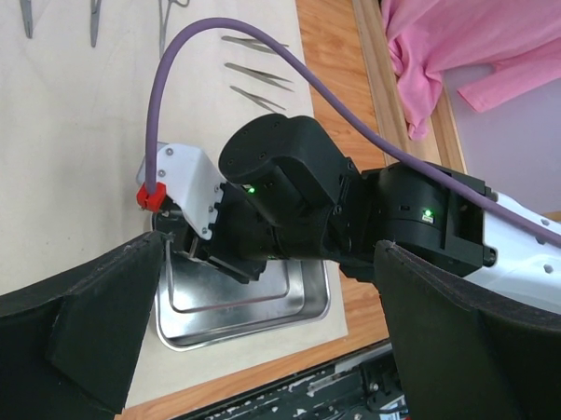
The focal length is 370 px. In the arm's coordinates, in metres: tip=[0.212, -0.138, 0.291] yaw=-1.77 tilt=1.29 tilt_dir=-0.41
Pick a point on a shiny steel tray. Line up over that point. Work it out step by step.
Shiny steel tray: at (203, 308)
Going straight down, the gripper lands at: (103, 292)
Error right in the image ≈ 0.113 m
Error up in the image ≈ -0.009 m
Image right, in the arm's axes = (cos(yaw), sin(yaw)) = (cos(-1.77), sin(-1.77)) = (-0.198, -0.980)
Image up, in the arm's axes = (-sin(yaw), cos(yaw)) = (0.980, -0.198)
Move = error right * image right + error up * image up = 0.113 * (-0.198, -0.980) + (-0.009) * (0.980, -0.198) = (-0.031, -0.109) m
Goal = tip + move = (0.212, -0.138) + (-0.031, -0.109) = (0.181, -0.247) m
Distance to move = sqrt((-0.031)^2 + (-0.109)^2) = 0.113 m
Already lined up (within 0.02 m)? 0.113 >= 0.02, so no
